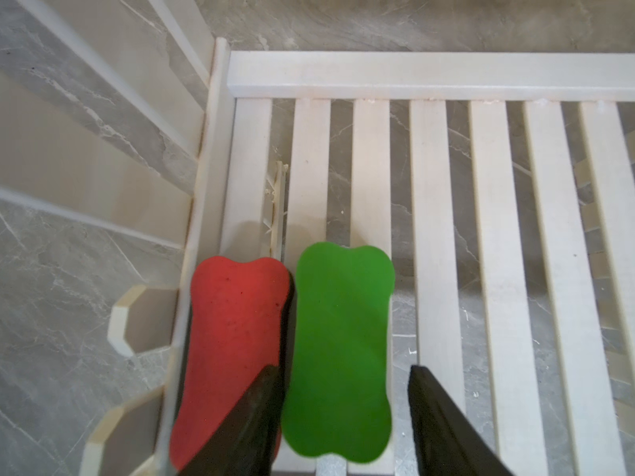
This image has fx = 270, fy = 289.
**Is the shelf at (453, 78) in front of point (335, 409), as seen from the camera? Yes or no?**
no

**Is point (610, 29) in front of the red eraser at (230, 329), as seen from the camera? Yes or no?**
no

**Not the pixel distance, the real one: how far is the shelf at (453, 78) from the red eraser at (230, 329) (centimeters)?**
Looks like 15.3 centimeters.

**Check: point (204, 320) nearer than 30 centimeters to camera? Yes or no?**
yes

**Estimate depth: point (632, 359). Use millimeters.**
103 millimeters from the camera.

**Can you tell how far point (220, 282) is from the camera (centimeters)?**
Somewhere near 10.8 centimeters.

